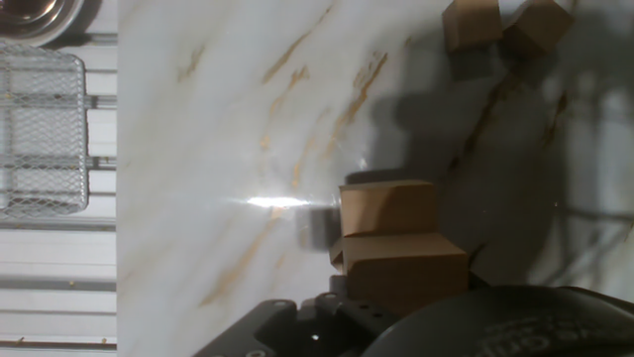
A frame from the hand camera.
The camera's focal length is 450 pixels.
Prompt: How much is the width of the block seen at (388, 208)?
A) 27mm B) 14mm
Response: A

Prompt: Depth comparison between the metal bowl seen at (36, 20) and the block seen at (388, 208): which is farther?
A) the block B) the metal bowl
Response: B

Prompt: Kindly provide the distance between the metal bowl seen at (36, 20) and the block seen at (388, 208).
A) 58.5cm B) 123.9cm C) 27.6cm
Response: C

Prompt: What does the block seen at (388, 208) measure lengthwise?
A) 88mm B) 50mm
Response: B

